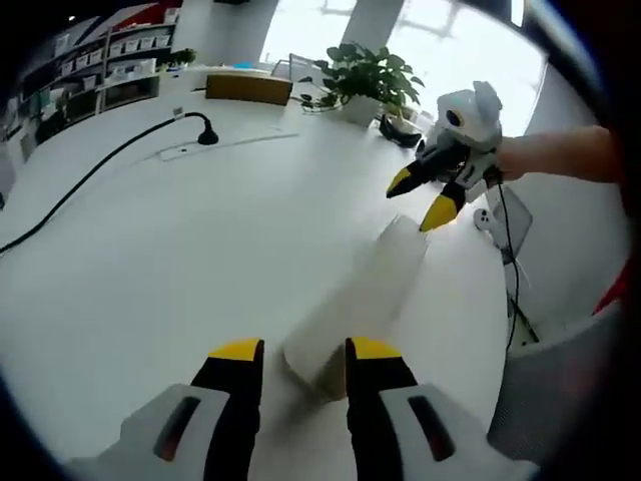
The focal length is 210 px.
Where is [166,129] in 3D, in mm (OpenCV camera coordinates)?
(-305, -236, 319)

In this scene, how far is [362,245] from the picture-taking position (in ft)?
0.793

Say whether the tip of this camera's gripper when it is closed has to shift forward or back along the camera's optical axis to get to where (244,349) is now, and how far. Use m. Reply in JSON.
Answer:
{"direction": "back", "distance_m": 0.032}

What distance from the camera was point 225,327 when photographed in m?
0.138

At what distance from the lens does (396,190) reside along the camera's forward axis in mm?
260

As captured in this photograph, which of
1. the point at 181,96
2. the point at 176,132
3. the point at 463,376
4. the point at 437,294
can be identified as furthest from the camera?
the point at 181,96

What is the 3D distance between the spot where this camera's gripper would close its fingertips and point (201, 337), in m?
0.079

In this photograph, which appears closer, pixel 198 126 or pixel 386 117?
pixel 198 126

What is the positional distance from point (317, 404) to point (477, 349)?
0.215 meters

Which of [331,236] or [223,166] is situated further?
[223,166]

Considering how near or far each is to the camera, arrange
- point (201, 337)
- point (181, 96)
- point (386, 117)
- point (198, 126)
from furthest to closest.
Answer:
point (386, 117) → point (181, 96) → point (198, 126) → point (201, 337)

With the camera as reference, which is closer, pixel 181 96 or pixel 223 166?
pixel 223 166

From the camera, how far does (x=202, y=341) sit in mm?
124

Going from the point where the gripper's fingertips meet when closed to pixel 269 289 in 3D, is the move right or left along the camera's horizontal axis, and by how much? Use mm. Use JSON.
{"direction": "left", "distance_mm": 33}

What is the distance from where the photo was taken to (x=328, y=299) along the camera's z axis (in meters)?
0.179

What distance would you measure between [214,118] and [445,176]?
49.3cm

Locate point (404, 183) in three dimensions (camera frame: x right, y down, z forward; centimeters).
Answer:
(11.9, -7.6, 24.9)

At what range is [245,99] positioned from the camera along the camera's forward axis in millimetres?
588

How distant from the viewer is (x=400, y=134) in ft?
2.288

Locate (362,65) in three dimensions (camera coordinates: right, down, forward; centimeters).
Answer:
(18.7, -66.2, 57.1)

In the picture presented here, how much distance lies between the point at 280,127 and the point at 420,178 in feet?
1.150

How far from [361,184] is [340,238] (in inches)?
6.11

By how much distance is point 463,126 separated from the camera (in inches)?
6.87

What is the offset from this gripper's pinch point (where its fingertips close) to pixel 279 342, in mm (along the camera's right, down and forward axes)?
(-21, 23, 18)

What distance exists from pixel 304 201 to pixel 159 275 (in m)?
0.189

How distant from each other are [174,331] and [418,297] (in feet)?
0.781

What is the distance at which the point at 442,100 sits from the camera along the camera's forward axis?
176mm
